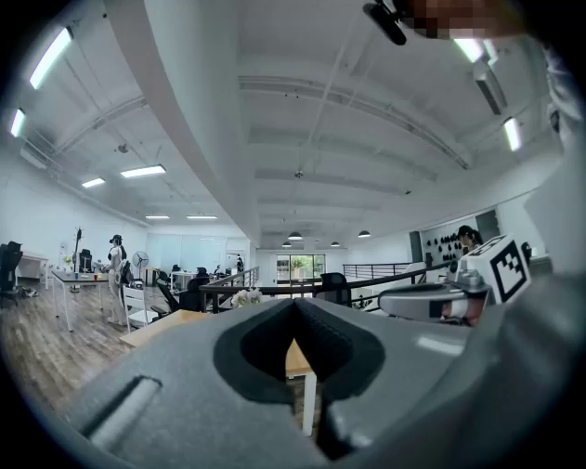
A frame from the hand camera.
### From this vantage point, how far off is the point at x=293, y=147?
Looks like 8.5 feet.

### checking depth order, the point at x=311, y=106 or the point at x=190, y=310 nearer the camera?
Closer: the point at x=190, y=310

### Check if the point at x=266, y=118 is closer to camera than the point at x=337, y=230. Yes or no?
Yes.

